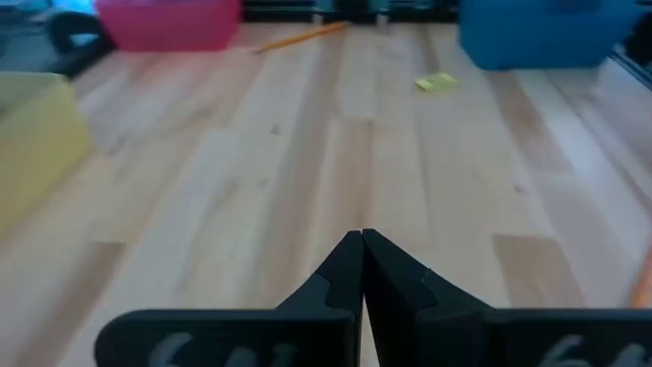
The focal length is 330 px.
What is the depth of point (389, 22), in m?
0.555
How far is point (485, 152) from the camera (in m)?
0.307
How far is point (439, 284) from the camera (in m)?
0.067
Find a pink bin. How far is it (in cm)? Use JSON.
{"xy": [157, 25], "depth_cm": 46.8}
